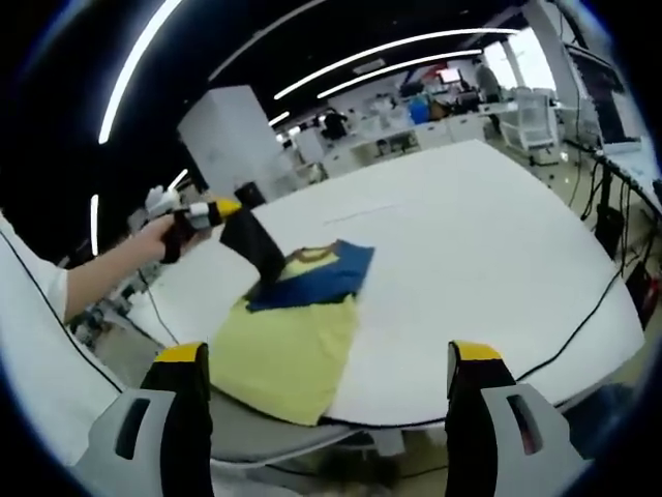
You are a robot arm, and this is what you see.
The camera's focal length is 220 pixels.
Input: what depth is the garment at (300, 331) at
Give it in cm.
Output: The camera is 37.8 cm from the garment at (300, 331).
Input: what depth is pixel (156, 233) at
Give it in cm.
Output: The camera is 29.5 cm from pixel (156, 233).
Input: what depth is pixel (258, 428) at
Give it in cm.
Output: The camera is 23.5 cm from pixel (258, 428).
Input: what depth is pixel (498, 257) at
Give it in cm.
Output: The camera is 29.8 cm from pixel (498, 257).
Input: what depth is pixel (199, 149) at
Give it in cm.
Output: The camera is 288.2 cm from pixel (199, 149).
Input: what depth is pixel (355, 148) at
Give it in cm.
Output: The camera is 251.7 cm from pixel (355, 148).
